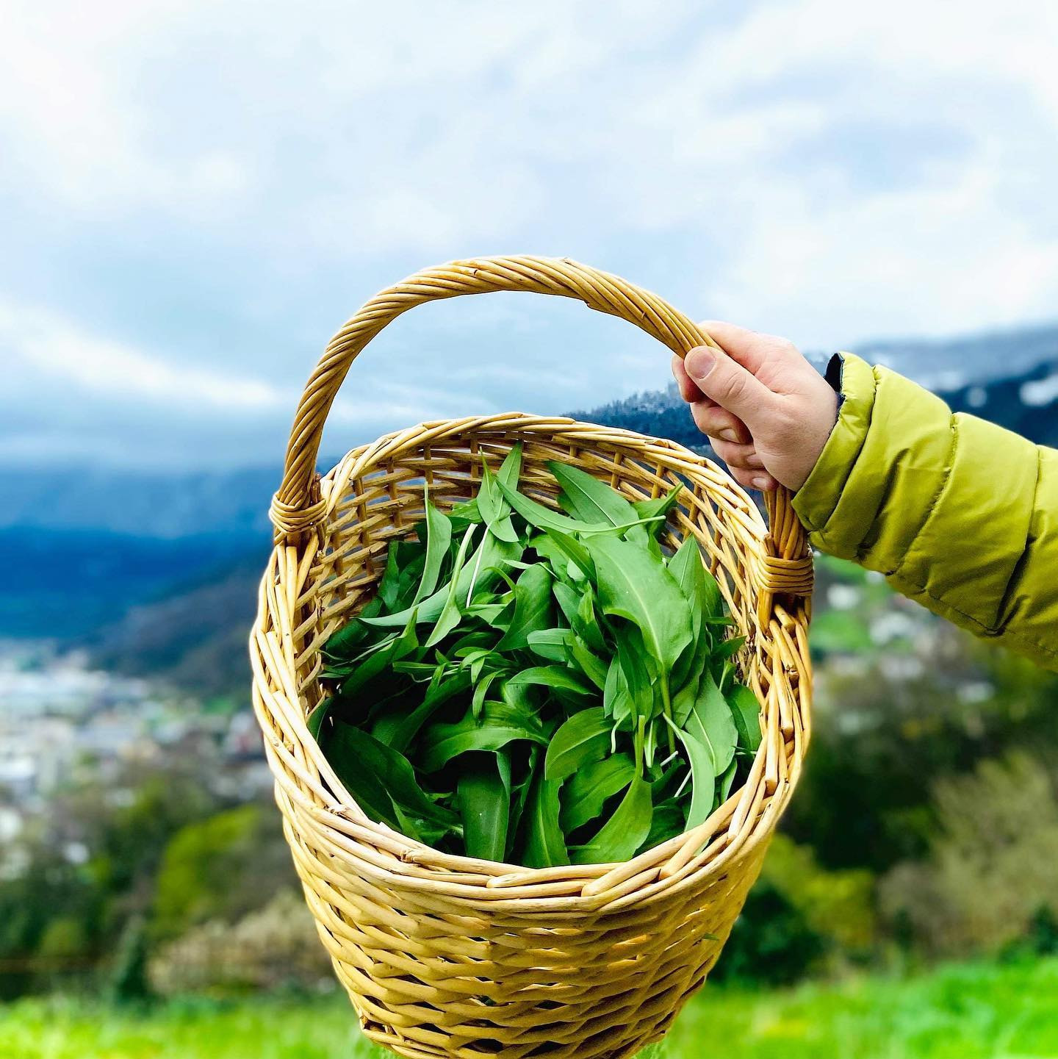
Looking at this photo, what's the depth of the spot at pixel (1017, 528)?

About 852 millimetres from the camera.

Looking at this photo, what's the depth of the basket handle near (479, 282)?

About 848 millimetres from the camera.

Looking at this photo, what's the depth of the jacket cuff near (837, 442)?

About 823 millimetres from the camera.

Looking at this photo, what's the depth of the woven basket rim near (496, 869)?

About 778 millimetres from the camera.

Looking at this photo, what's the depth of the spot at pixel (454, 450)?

About 1079 millimetres from the camera.

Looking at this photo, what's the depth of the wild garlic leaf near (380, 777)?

About 890 millimetres from the camera.

